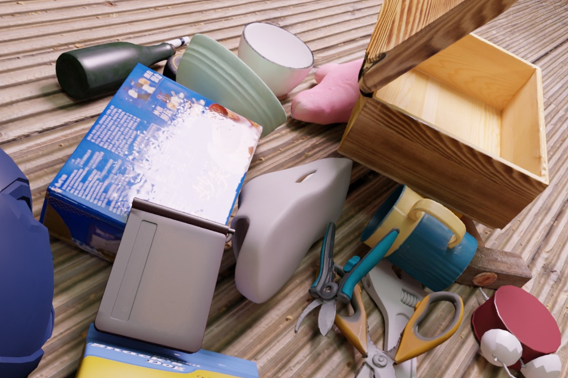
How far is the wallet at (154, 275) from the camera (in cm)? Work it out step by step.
Endpoints: (185, 213), (145, 342)
Real span ≈ 11.3 cm
Span in the image = √((185 - 145)² + (342 - 213)²) = 135 px
Focal length ≈ 560 px
Distance from the camera = focal length × real span / span in the image = 560 × 11.3 / 135 = 46.9 cm
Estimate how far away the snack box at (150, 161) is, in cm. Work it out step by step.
Endpoints: (193, 91), (107, 260)
Real span ≈ 19.2 cm
Span in the image = √((193 - 107)² + (260 - 91)²) = 190 px
Distance from the camera = focal length × real span / span in the image = 560 × 19.2 / 190 = 56.6 cm
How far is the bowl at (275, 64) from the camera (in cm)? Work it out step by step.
Endpoints: (246, 24), (301, 82)
Real span ≈ 11.9 cm
Span in the image = √((301 - 246)² + (82 - 24)²) = 80 px
Distance from the camera = focal length × real span / span in the image = 560 × 11.9 / 80 = 83.3 cm
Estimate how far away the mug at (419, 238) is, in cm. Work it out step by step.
Endpoints: (378, 207), (466, 269)
Real span ≈ 12.1 cm
Span in the image = √((466 - 378)² + (269 - 207)²) = 108 px
Distance from the camera = focal length × real span / span in the image = 560 × 12.1 / 108 = 62.7 cm
